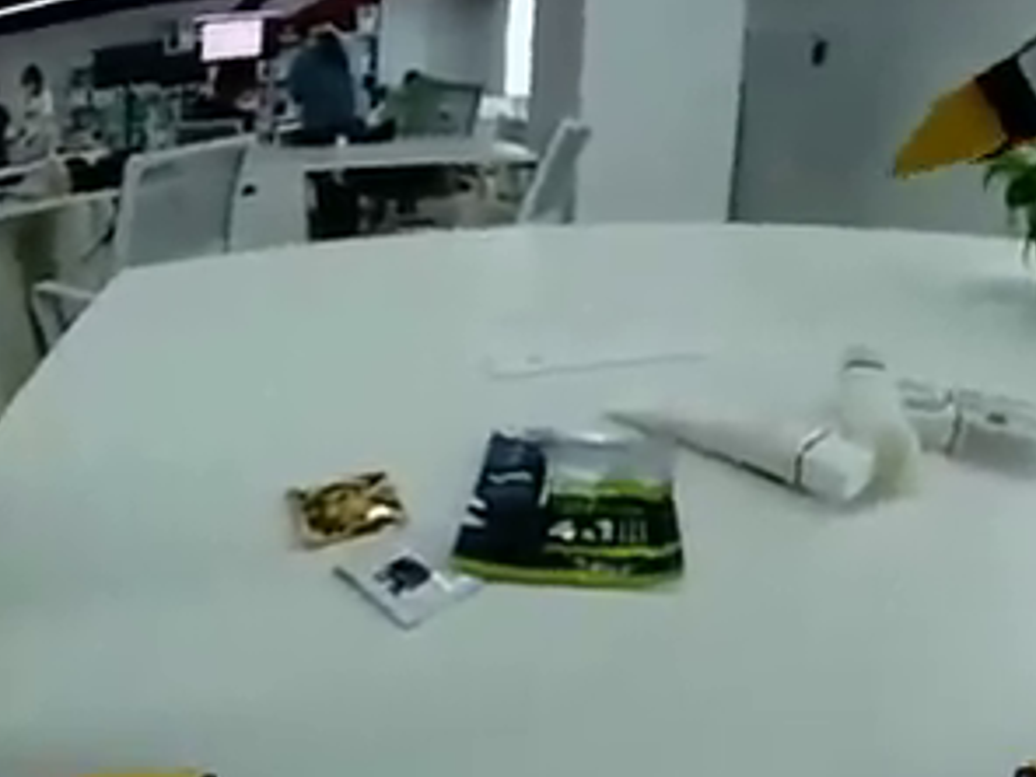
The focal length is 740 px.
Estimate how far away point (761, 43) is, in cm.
360.6
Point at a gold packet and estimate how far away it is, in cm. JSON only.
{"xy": [344, 509], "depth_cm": 39.8}
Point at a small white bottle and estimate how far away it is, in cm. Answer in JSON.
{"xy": [873, 411], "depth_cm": 47.9}
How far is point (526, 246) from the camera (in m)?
1.020
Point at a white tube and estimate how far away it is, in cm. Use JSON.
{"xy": [743, 439], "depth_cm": 47.1}
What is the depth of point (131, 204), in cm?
131.4
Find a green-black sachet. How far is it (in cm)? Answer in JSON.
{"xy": [568, 509], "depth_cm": 41.2}
